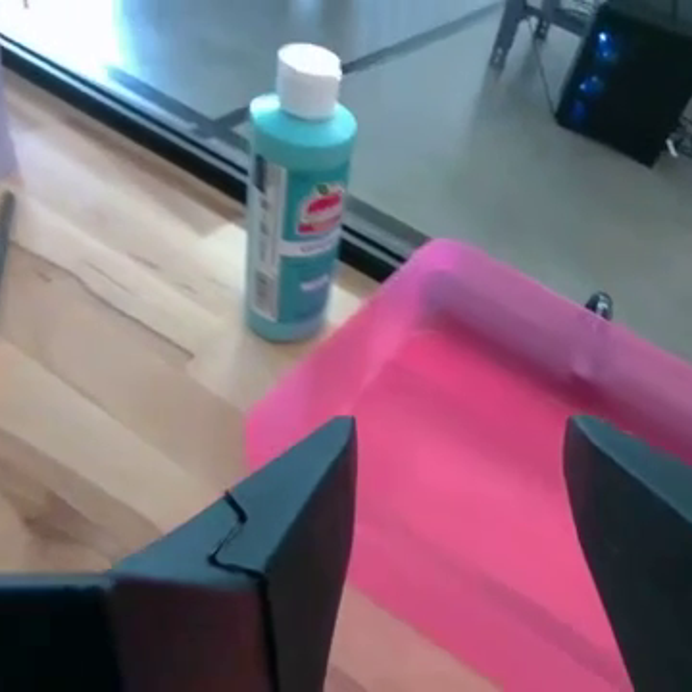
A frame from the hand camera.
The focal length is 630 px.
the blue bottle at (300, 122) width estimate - 5 cm
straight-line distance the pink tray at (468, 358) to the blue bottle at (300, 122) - 18 cm
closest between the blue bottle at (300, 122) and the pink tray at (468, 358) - The blue bottle
